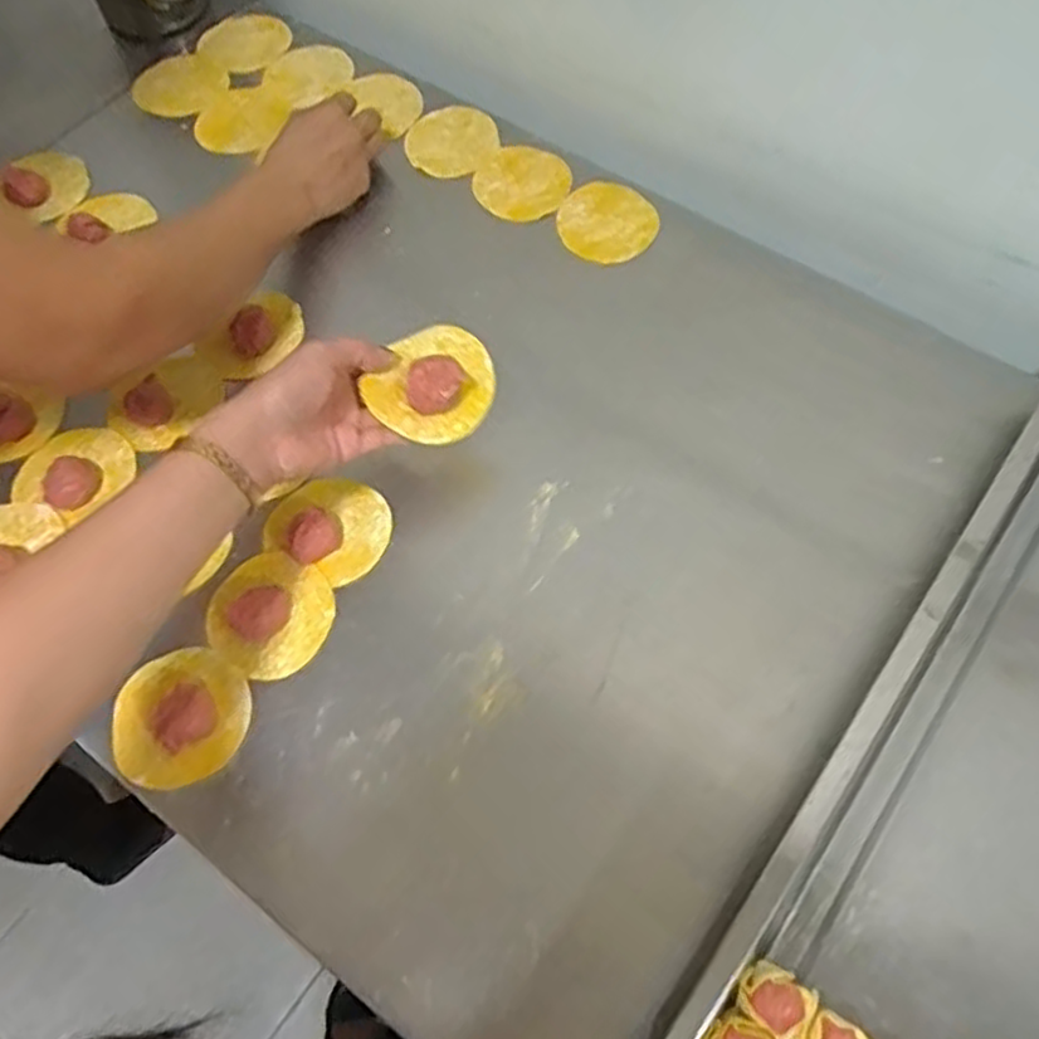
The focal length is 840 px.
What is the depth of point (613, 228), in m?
0.700
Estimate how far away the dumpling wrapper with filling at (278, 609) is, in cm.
54.9
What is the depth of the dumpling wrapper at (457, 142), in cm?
74.3
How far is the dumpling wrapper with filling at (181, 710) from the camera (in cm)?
52.1
